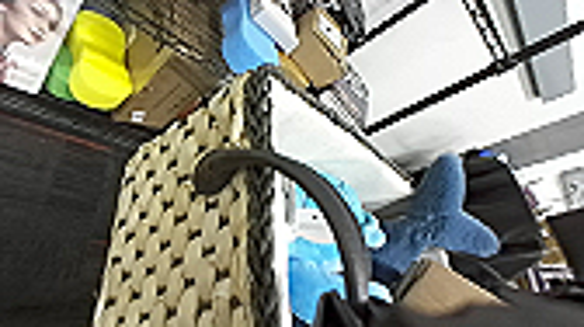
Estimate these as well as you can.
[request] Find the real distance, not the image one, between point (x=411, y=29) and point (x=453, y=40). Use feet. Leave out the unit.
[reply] 0.7
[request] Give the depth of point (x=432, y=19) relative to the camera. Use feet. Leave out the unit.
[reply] 4.2
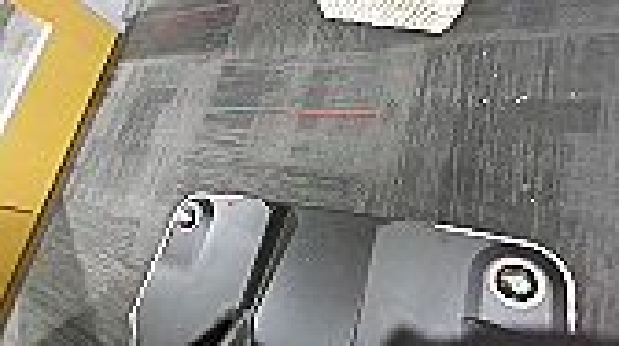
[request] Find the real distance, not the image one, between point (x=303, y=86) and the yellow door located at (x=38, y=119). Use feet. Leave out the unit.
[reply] 3.8
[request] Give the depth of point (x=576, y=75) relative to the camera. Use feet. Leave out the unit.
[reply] 2.1
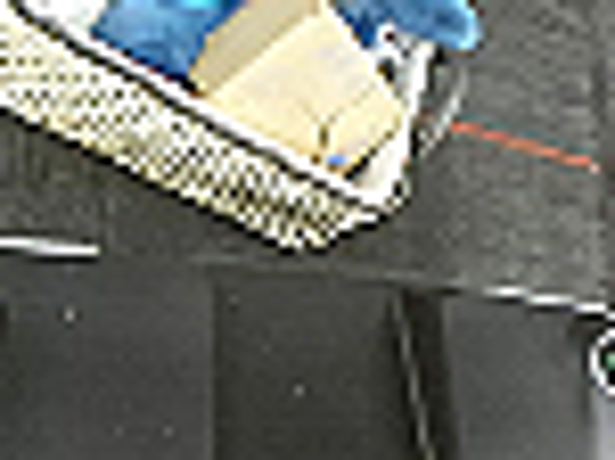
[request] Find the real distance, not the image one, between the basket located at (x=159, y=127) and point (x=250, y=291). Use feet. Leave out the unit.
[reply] 0.6
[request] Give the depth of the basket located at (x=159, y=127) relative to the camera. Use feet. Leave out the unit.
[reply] 2.2
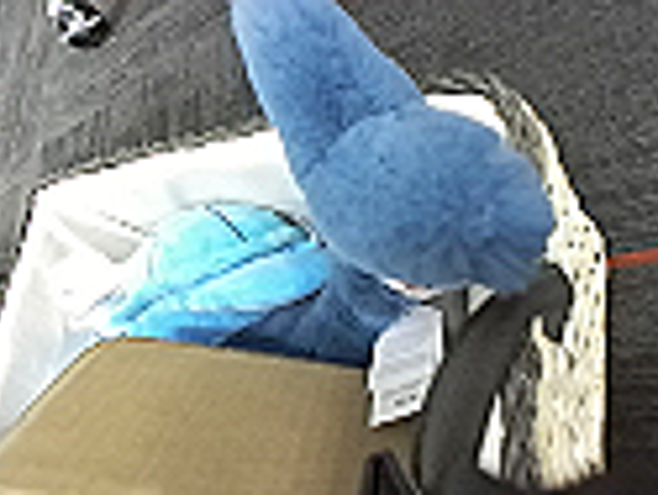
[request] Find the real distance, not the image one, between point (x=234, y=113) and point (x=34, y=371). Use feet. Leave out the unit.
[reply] 1.1
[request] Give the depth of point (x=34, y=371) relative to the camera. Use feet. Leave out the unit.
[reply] 1.3
